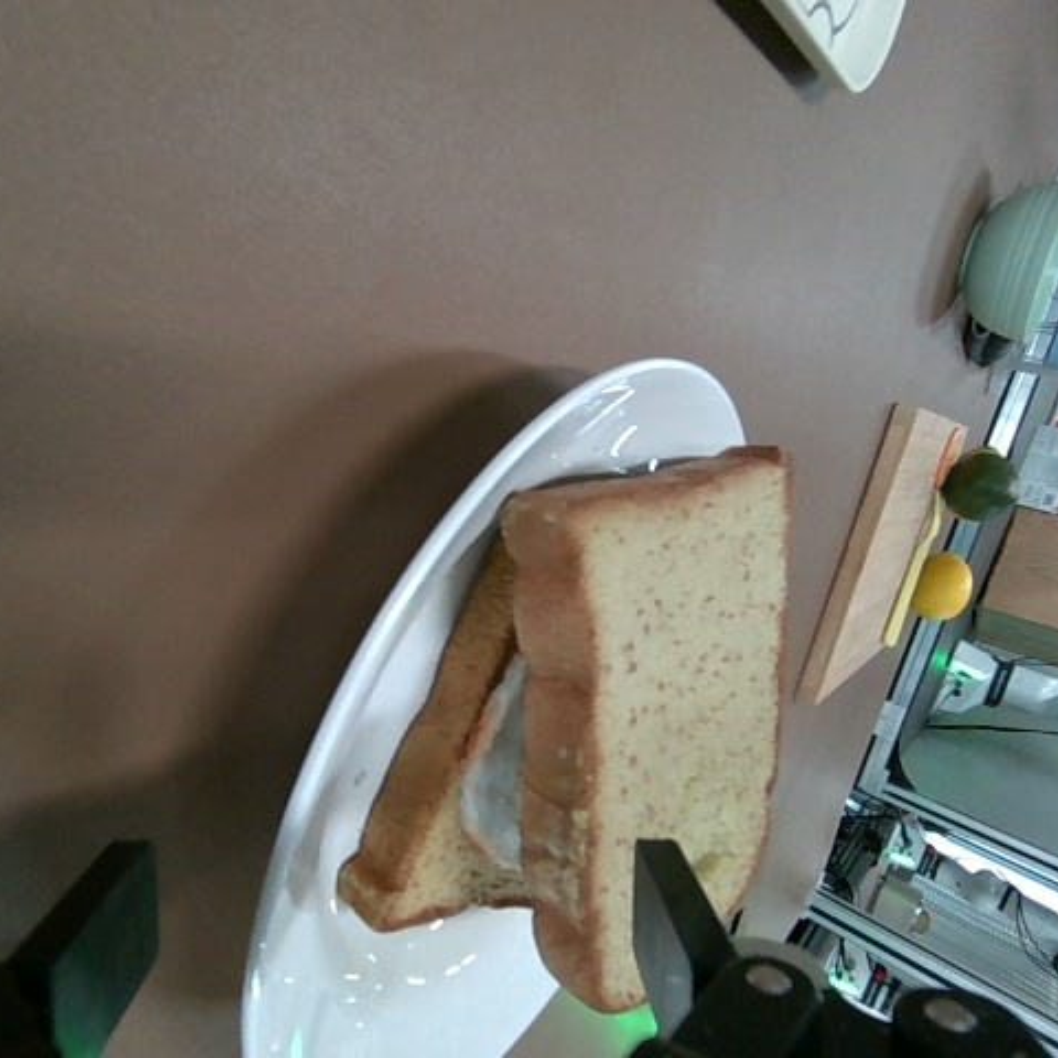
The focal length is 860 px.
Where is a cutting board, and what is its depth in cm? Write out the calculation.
Position in the image: (891, 519)
Edge pixels: (837, 685), (931, 413)
Apparent span = sqrt((931 - 837)^2 + (685 - 413)^2) = 288 px
Real span ≈ 23.3 cm
Distance = focal length * real span / apparent span = 860 * 23.3 / 288 = 69.6 cm
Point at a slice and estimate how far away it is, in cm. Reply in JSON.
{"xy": [651, 578], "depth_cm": 19.6}
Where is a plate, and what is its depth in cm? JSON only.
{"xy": [450, 986], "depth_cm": 25.6}
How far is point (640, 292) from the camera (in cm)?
25.2
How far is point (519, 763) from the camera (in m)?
0.205
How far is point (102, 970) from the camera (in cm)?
12.9
